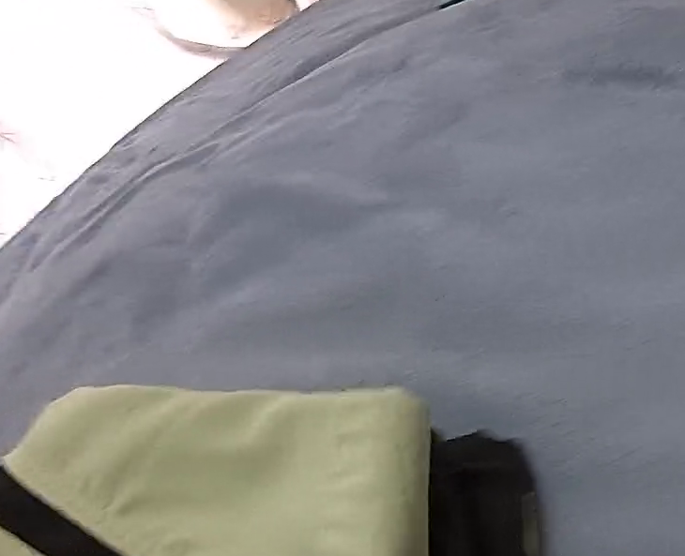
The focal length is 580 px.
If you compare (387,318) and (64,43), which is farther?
(64,43)

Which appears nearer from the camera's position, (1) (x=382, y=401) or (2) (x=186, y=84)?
(1) (x=382, y=401)

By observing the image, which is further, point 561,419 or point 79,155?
point 79,155

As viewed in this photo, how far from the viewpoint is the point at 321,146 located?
0.441 m

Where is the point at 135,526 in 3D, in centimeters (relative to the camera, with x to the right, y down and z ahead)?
(-7.1, 7.5, 16.7)

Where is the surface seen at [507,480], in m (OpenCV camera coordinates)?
(0.051, 0.062, 0.165)

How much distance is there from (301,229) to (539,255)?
16.9 cm

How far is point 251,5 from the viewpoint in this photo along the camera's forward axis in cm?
96.2

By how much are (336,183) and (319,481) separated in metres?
0.265

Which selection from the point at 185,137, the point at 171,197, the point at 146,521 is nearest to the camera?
the point at 146,521

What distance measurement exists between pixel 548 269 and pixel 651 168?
0.257 ft

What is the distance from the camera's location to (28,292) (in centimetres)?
68.6

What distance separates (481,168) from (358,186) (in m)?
0.086

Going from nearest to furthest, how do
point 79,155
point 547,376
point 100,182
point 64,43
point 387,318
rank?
1. point 547,376
2. point 387,318
3. point 100,182
4. point 64,43
5. point 79,155

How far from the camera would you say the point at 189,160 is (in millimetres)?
618

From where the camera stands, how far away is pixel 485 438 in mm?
185

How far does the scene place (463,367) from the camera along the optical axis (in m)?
0.217

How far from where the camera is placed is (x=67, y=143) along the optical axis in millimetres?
1108

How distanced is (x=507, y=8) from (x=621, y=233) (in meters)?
0.355

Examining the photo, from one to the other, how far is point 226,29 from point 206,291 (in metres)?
0.782

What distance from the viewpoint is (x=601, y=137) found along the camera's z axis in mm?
277

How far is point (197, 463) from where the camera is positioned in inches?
6.70

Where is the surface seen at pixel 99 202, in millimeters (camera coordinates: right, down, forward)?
(-340, -124, 758)
